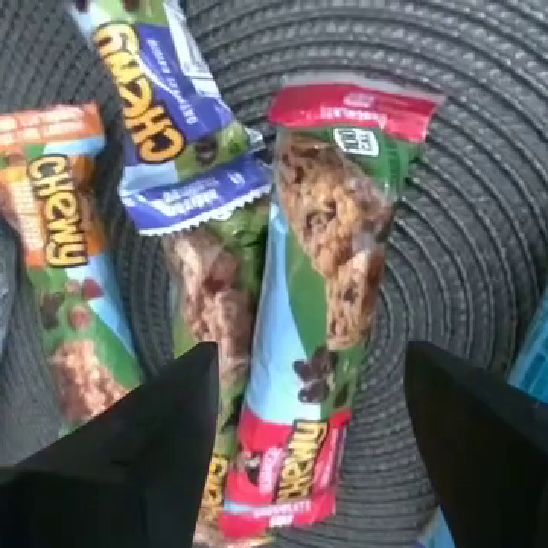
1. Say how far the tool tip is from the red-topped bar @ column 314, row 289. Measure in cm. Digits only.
1.5
